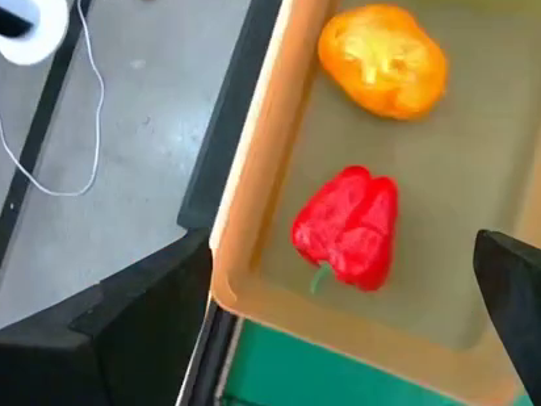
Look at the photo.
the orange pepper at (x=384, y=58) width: 9 centimeters
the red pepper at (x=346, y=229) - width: 6 centimeters
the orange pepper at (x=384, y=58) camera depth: 26 centimeters
